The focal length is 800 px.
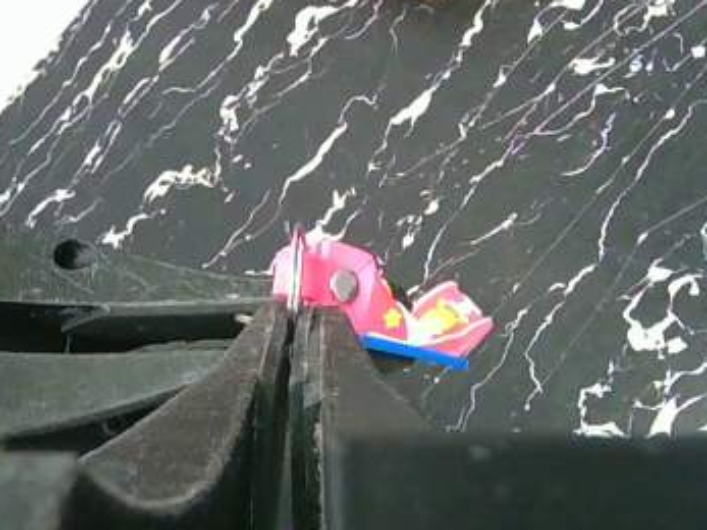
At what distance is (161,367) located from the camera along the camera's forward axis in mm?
183

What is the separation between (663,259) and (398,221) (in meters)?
0.142

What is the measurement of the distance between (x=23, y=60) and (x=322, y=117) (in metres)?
0.365

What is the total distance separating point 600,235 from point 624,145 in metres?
0.048

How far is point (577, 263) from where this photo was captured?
1.251ft

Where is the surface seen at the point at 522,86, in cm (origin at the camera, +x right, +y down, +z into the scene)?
(9.2, -9.7, 43.5)

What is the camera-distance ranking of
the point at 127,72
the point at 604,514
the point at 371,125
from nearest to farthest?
1. the point at 604,514
2. the point at 371,125
3. the point at 127,72

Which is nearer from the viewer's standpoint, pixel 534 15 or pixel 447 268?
pixel 447 268

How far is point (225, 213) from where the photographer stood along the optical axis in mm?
513

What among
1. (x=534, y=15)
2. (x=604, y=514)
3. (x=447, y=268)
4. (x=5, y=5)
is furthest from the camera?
(x=5, y=5)

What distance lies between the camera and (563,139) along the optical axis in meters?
0.411

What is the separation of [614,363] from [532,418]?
43mm

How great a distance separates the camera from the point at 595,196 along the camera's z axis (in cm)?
39.0

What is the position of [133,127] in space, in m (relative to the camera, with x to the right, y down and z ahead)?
(-0.166, -0.104, 0.597)

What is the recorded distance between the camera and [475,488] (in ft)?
0.111

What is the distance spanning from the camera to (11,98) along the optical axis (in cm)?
70.5

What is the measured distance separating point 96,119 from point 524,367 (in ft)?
1.352

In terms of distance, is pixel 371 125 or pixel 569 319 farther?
pixel 371 125

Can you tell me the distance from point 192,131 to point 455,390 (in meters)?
0.282

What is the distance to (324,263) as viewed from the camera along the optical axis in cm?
20.0

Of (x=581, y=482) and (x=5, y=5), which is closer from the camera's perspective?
(x=581, y=482)

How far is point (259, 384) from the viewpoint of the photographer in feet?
0.341

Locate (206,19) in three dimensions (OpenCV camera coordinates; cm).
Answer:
(-11.2, -18.8, 60.4)
